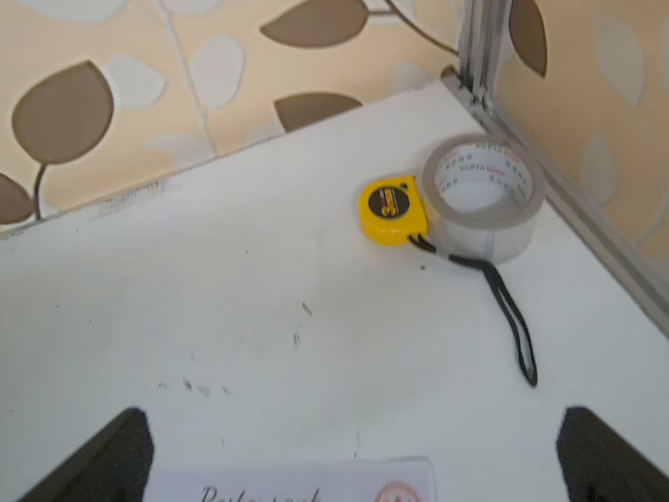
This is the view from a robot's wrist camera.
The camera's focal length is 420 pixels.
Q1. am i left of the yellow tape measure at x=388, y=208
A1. Yes.

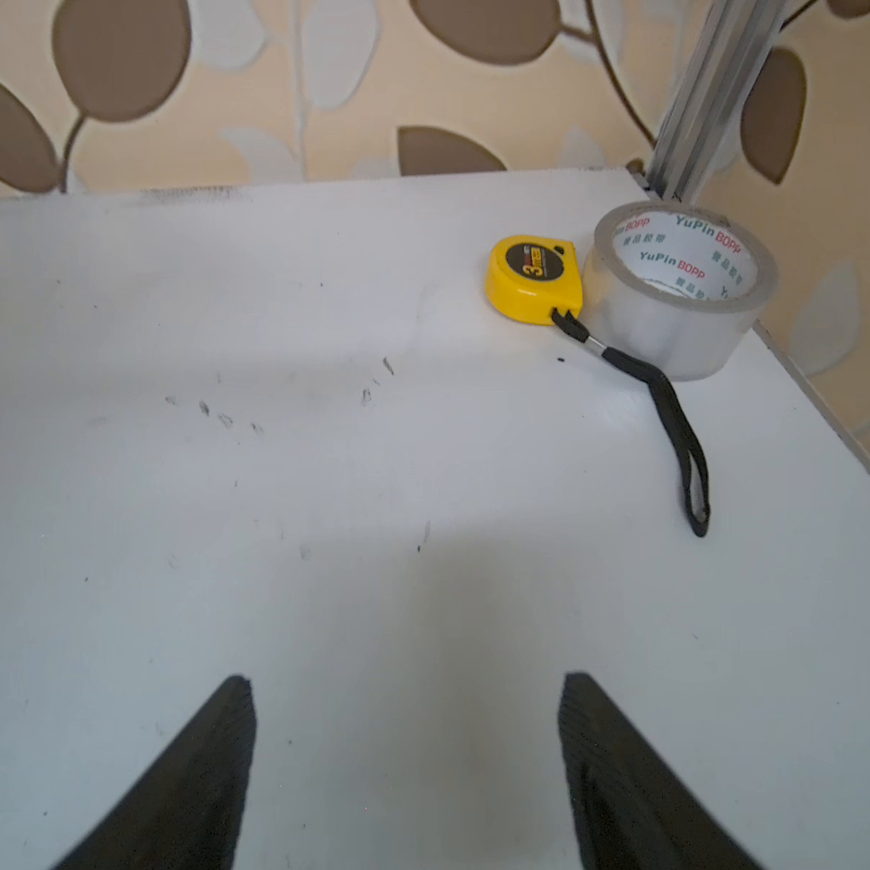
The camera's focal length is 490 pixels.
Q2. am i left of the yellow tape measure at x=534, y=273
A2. Yes.

